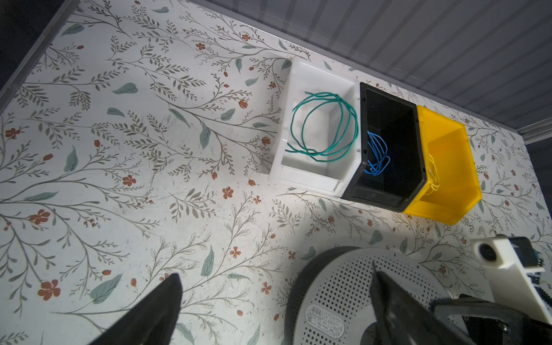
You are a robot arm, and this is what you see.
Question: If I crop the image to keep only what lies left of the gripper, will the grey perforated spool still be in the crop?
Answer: no

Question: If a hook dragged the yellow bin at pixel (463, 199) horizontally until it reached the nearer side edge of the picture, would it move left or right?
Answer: right

